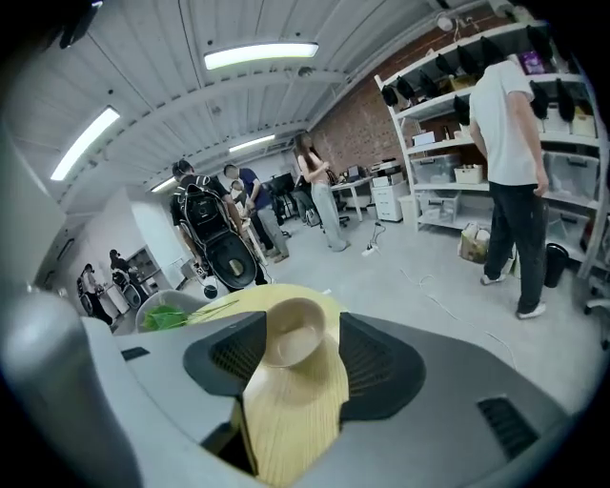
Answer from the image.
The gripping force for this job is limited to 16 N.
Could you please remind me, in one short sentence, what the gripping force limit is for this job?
The gripping force limit is 16 N.
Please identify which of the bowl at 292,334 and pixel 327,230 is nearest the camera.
the bowl at 292,334
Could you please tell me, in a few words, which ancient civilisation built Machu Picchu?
The Inca civilisation
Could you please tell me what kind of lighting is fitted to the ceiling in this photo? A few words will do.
Long, bright strip lights
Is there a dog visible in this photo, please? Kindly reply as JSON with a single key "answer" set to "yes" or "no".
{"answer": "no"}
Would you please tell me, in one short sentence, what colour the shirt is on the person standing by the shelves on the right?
The shirt is white.
